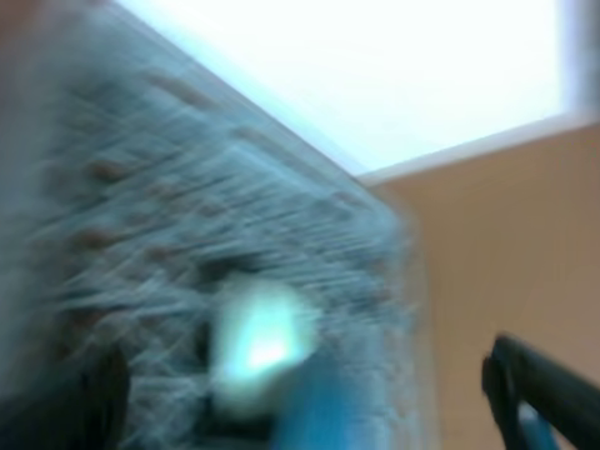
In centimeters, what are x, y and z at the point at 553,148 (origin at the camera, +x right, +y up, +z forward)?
(38.6, 11.7, 61.4)

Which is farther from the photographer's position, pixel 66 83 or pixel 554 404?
pixel 66 83

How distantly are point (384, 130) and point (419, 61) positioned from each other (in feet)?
0.429

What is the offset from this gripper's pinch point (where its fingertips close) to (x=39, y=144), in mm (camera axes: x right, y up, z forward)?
(-176, 89, 177)

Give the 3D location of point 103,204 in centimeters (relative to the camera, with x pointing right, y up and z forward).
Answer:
(-14.1, 1.5, 28.9)

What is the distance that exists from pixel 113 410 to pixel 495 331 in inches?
23.84

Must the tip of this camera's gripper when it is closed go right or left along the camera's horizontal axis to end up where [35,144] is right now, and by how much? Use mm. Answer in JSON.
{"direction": "left", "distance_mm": 178}

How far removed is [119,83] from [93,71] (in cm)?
2.0

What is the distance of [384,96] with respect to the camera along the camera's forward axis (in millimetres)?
512

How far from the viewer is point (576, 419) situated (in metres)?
0.065

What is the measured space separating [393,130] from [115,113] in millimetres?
389

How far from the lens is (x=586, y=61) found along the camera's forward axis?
518 millimetres

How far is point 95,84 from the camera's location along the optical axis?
0.985 feet

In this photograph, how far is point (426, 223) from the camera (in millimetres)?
693

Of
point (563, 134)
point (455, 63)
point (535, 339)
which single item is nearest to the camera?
point (455, 63)

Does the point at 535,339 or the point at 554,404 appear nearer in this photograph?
the point at 554,404

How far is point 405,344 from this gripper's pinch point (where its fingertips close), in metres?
0.520

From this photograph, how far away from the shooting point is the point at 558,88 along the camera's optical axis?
525 millimetres

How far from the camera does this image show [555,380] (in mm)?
71

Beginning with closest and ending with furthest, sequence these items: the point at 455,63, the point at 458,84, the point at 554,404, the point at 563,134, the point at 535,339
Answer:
the point at 554,404
the point at 455,63
the point at 458,84
the point at 535,339
the point at 563,134

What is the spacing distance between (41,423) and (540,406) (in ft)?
0.284

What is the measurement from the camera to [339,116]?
0.546m

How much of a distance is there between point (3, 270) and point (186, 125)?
0.173 meters

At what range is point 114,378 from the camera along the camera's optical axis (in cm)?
8.8

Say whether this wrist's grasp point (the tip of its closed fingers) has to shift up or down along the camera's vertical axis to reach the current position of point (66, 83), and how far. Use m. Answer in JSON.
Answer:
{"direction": "up", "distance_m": 0.139}

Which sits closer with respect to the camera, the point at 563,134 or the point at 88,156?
the point at 88,156

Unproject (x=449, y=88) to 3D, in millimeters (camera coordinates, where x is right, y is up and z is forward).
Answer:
(188, 172, 507)
